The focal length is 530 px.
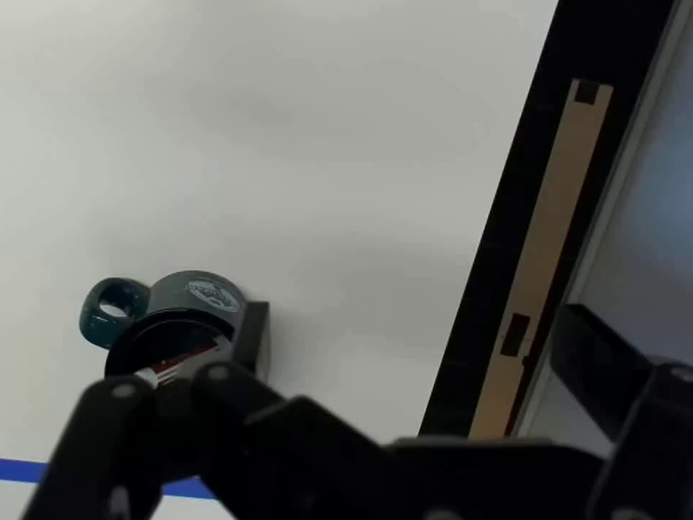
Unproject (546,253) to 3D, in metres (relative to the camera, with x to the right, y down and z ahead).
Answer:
(0.549, -0.019, 1.503)

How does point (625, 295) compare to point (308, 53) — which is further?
point (625, 295)

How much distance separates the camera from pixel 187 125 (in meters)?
0.392

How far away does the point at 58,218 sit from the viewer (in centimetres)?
39.7

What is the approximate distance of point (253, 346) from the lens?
127 millimetres

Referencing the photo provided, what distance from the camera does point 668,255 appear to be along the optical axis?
123.9 centimetres

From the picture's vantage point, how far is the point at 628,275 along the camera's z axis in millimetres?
1351

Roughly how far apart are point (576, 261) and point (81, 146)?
1415 millimetres

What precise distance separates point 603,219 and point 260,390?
5.038 feet

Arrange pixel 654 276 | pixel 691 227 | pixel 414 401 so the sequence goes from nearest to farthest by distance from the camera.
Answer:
1. pixel 414 401
2. pixel 691 227
3. pixel 654 276

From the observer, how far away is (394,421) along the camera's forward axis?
51.5 centimetres

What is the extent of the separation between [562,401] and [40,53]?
147.6 centimetres

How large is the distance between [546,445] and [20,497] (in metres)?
0.538

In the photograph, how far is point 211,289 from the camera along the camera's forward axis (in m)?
0.403

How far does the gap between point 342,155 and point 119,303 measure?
209mm

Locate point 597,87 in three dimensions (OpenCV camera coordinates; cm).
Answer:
(62.3, -43.2, 137.5)

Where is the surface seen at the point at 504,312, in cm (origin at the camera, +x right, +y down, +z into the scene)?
(44.5, 14.9, 154.1)

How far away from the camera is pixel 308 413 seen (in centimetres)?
9.4

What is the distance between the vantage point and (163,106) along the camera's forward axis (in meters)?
0.384

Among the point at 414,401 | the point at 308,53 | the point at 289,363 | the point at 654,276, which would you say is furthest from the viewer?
the point at 654,276

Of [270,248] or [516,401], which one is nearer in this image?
[270,248]

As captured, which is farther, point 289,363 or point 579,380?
point 289,363

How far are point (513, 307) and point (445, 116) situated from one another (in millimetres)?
1207
